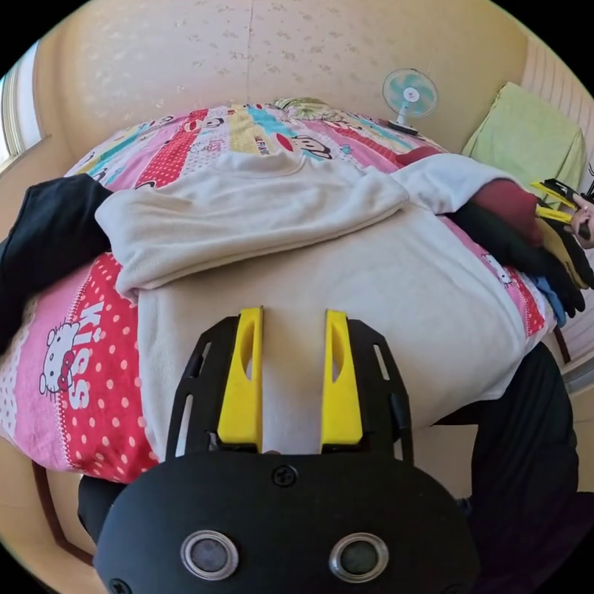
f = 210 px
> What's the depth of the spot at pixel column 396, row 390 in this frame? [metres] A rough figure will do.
~0.07 metres
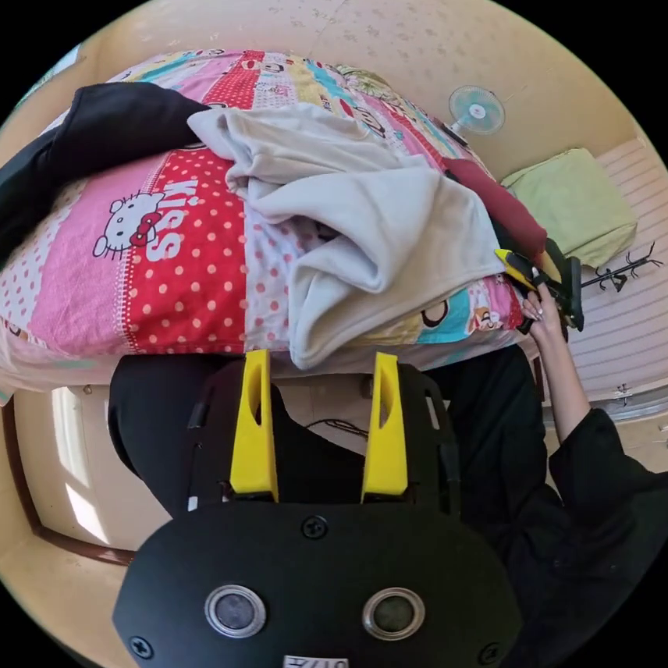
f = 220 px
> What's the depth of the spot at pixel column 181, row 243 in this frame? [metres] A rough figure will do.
~0.15 metres
